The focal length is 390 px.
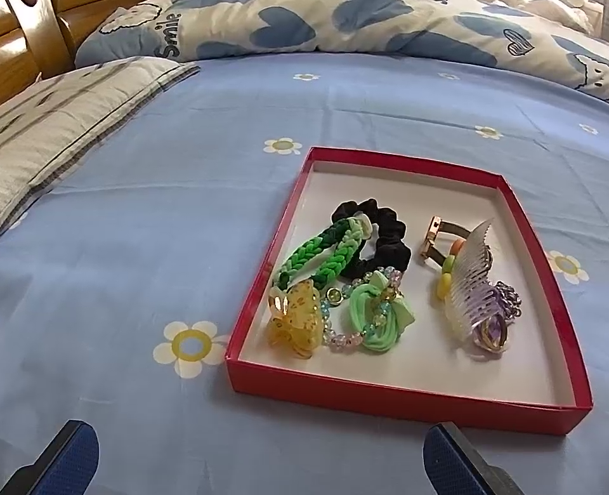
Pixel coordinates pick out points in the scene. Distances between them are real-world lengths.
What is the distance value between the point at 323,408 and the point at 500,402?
9.5cm

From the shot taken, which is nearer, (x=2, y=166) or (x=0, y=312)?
(x=0, y=312)

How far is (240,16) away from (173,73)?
25.1cm

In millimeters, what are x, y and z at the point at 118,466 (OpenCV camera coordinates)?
(-96, 112, 164)

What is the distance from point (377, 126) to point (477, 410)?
1.400 feet

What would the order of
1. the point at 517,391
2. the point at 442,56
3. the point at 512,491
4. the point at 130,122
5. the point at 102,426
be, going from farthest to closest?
the point at 442,56, the point at 130,122, the point at 517,391, the point at 102,426, the point at 512,491

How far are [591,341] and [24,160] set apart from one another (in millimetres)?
624

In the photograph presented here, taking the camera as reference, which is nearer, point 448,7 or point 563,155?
point 563,155

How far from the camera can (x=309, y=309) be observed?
225mm

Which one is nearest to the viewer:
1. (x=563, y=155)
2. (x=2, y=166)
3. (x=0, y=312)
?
(x=0, y=312)

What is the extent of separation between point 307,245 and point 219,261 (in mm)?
69

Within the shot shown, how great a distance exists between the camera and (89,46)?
769 mm

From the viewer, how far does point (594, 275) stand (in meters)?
0.30

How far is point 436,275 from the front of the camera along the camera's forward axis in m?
0.29

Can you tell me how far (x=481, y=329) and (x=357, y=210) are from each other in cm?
14.4

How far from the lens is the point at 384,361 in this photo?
8.88 inches

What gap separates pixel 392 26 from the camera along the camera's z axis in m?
0.83

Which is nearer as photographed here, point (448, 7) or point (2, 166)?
point (2, 166)

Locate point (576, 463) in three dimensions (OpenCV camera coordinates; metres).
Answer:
(0.165, 0.114, 0.162)

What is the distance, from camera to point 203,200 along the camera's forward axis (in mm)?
372

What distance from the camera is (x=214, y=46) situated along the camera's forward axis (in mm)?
829

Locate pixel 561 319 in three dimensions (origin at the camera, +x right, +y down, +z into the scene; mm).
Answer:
(180, 41, 226)

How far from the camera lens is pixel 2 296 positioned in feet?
0.86
